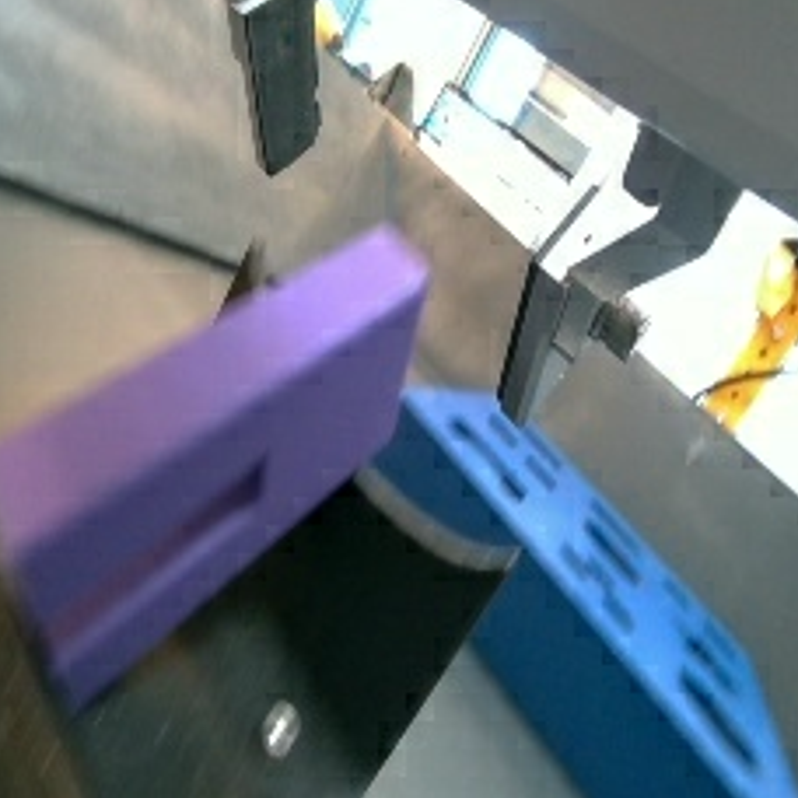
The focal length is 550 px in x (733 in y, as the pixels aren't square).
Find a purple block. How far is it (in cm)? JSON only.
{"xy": [113, 516], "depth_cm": 9.6}
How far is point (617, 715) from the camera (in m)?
0.233
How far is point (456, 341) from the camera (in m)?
0.608
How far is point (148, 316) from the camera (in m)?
0.284
